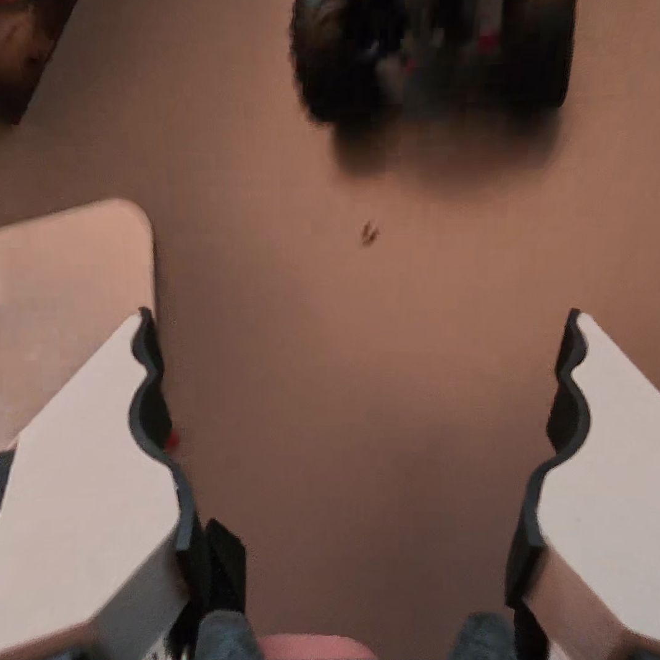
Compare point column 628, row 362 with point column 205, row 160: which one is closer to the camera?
point column 628, row 362
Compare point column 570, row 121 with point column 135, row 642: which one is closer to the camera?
point column 135, row 642
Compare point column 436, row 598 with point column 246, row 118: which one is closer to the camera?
point column 436, row 598
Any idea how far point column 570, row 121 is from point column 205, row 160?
about 7.4 inches
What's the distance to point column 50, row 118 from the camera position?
about 13.0 inches
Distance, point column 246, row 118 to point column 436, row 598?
about 10.2 inches
